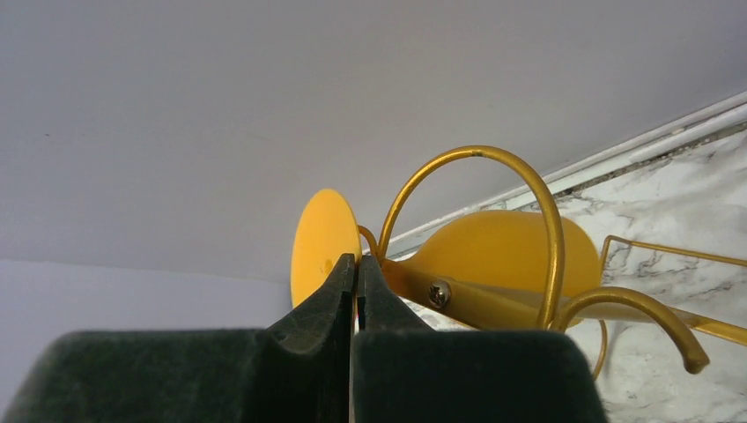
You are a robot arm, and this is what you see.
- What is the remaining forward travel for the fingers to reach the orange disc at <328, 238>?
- 1.8 centimetres or so.
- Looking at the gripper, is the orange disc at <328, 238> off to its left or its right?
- I'd say left.
